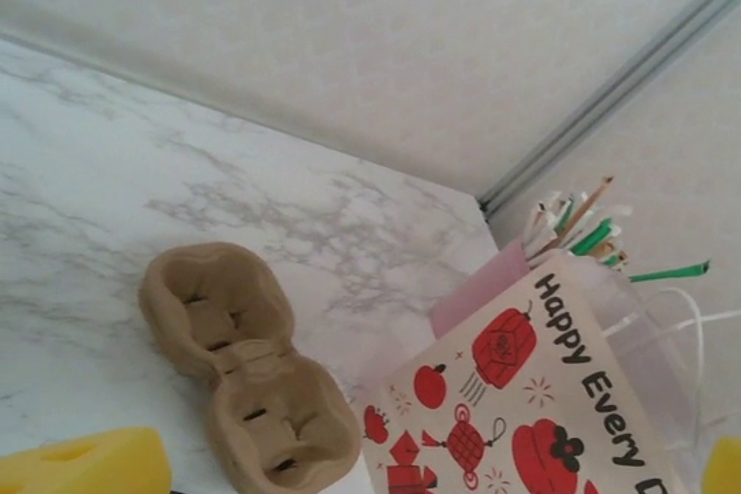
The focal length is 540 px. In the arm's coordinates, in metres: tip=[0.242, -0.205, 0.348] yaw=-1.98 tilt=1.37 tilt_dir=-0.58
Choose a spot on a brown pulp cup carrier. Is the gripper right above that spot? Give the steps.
Brown pulp cup carrier: at (283, 433)
Spot straight below the gripper: below the picture
Error right in the picture ≈ 0.091 m
Error up in the picture ≈ 0.179 m
Picture right, in the arm's axes = (cos(yaw), sin(yaw)) = (cos(-1.98), sin(-1.98)) = (-0.398, -0.917)
Picture up, in the arm's axes = (-sin(yaw), cos(yaw)) = (0.917, -0.398)
Move = error right × picture right + error up × picture up = 0.091 × (-0.398, -0.917) + 0.179 × (0.917, -0.398) = (0.128, -0.155) m
Target = tip + move = (0.242, -0.205) + (0.128, -0.155) = (0.370, -0.360) m
Distance to move = √(0.128² + (-0.155)²) = 0.201 m
Lined up (within 0.02 m)? 0.201 ≥ 0.02, so no
